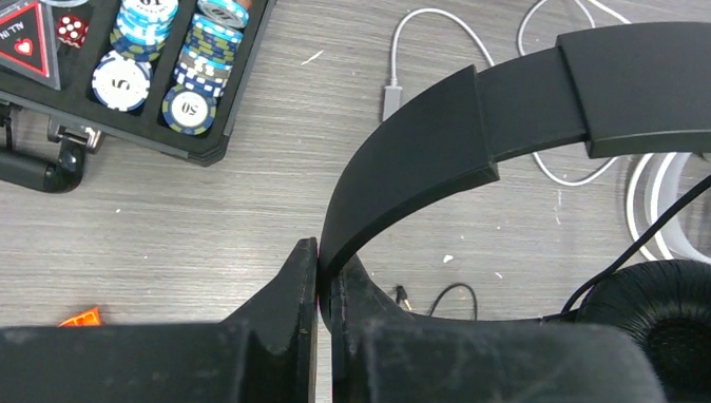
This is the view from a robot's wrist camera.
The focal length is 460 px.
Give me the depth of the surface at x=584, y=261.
Approximately 534 mm.
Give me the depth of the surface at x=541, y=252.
Approximately 515 mm.
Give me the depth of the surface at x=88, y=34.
Approximately 318 mm.
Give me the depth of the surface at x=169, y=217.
Approximately 388 mm.
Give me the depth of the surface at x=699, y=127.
Approximately 70 mm.
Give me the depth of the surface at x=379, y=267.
Approximately 452 mm.
